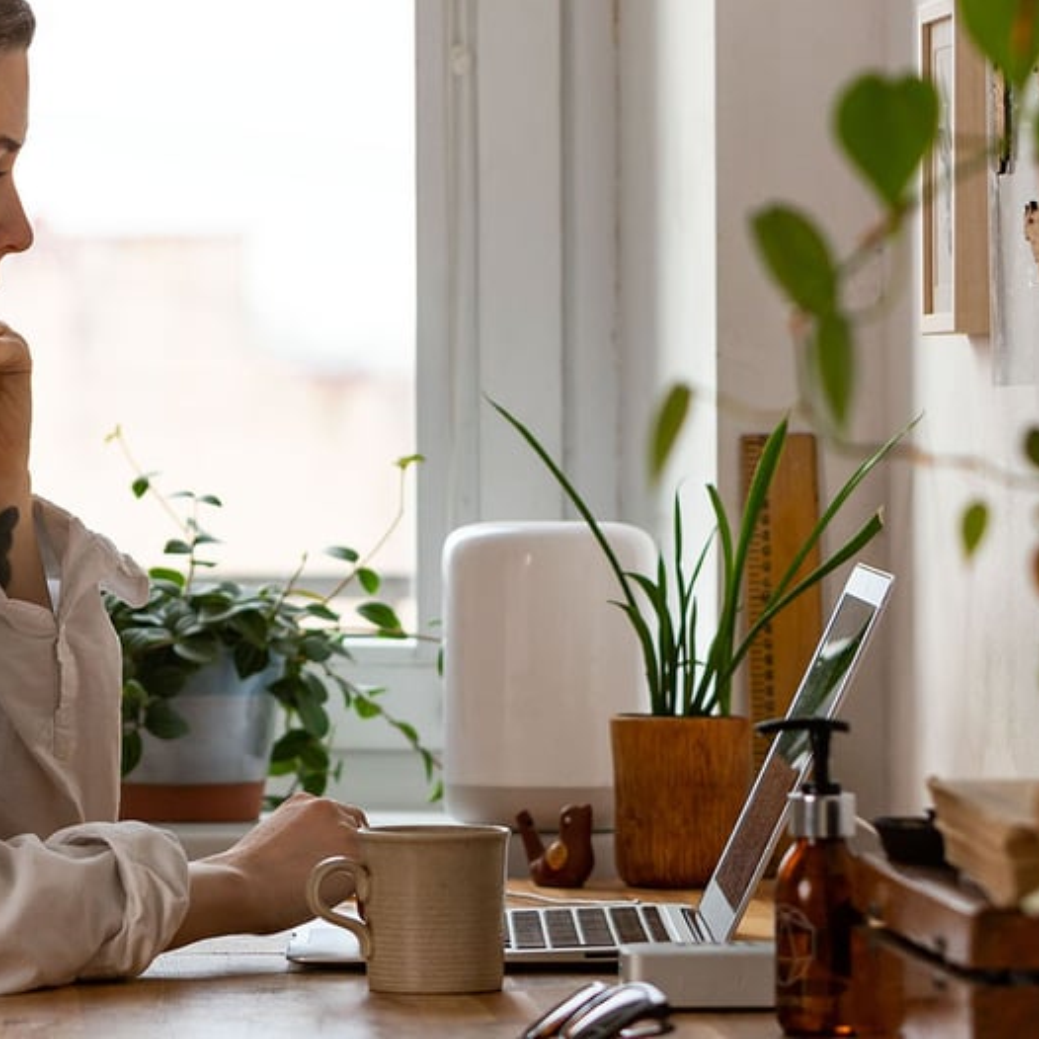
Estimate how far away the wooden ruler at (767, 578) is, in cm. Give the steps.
Edge pixels: (762, 434), (767, 719)
Real span ≈ 20.2 cm
Span in the image = sqrt((767 - 762)^2 + (719 - 434)^2) = 285 px
Focal length ≈ 5120 px
Distance from the camera = focal length * real span / span in the image = 5120 * 20.2 / 285 = 362.9 cm
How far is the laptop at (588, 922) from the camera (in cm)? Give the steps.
Edge pixels: (295, 965), (893, 576)
Real span ≈ 44.8 cm
Span in the image = sqrt((893 - 295)^2 + (965 - 576)^2) = 713 px
Distance from the camera = focal length * real span / span in the image = 5120 * 44.8 / 713 = 321.7 cm
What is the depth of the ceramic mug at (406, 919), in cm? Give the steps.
Edge pixels: (306, 902), (505, 902)
Real span ≈ 11.9 cm
Span in the image = 505 - 306 = 199 px
Distance from the camera = focal length * real span / span in the image = 5120 * 11.9 / 199 = 306.2 cm
